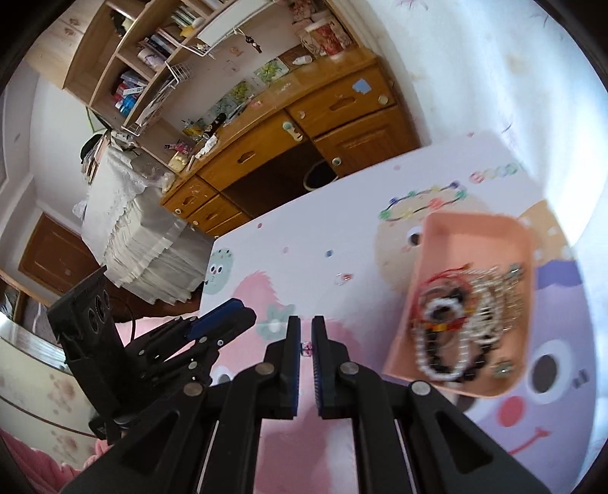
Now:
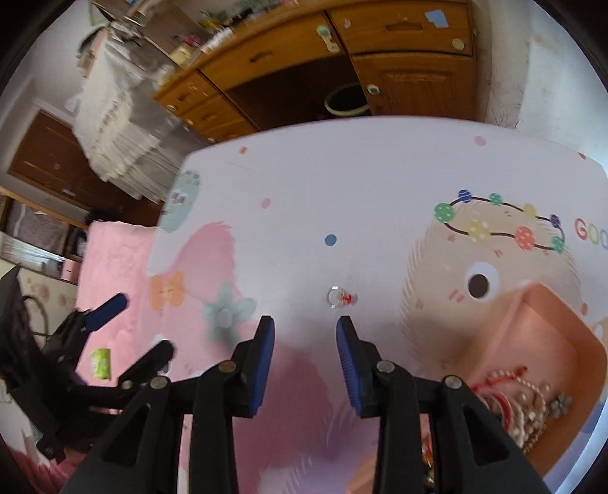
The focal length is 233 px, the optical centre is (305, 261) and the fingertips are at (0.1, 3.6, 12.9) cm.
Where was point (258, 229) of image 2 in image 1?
[284, 265]
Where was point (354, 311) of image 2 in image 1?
[352, 282]
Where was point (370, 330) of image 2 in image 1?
[365, 287]
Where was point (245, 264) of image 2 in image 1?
[281, 288]
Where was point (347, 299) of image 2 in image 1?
[347, 277]
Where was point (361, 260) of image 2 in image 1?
[348, 256]
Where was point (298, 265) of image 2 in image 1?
[314, 274]
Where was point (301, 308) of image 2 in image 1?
[322, 294]
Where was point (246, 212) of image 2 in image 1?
[272, 259]
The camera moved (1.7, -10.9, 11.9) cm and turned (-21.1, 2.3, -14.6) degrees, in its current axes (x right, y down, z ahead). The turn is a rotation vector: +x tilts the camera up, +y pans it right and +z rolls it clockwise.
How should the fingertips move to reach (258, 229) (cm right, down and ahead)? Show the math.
In image 1: (284, 265)
Lens distortion: small
Without the rotation = (284, 265) rotated by (21.1, -2.3, 14.6) degrees = (284, 169)
Disparity in y = 169 - 229 = -60 px
Pixels from centre = 169 - 261 = -92 px
Depth = (focal length * move down - pixels from centre * move ahead) / disparity = (233 * (-10.9) - (-92) * 11.9) / (-60) = (-2539.7 - (-1094.8)) / (-60) = -1444.9 / (-60) = 24.1 cm
Right of the camera = (x - centre x) * depth / focal length = (258 - 305) * 24.1 / 233 = -4.9 cm
Down from the camera = (y - centre y) * depth / focal length = (229 - 261) * 24.1 / 233 = -3.3 cm
From the fingertips = (right, down, depth) - fingertips = (-4.9, -3.3, 24.1) - (0.1, 3.6, 12.9) = (-5.0, -6.9, 11.2) cm
Between the fingers? no
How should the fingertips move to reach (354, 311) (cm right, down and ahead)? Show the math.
In image 1: (352, 282)
Lens distortion: small
Without the rotation = (352, 282) rotated by (21.1, -2.3, 14.6) degrees = (348, 206)
Disparity in y = 206 - 311 = -105 px
Pixels from centre = 206 - 261 = -55 px
Depth = (focal length * move down - pixels from centre * move ahead) / disparity = (233 * (-10.9) - (-55) * 11.9) / (-105) = (-2539.7 - (-654.5)) / (-105) = -1885.2 / (-105) = 18.0 cm
Right of the camera = (x - centre x) * depth / focal length = (354 - 305) * 18.0 / 233 = 3.8 cm
Down from the camera = (y - centre y) * depth / focal length = (311 - 261) * 18.0 / 233 = 3.9 cm
From the fingertips = (right, down, depth) - fingertips = (3.8, 3.9, 18.0) - (0.1, 3.6, 12.9) = (3.7, 0.3, 5.1) cm
Between the fingers? no
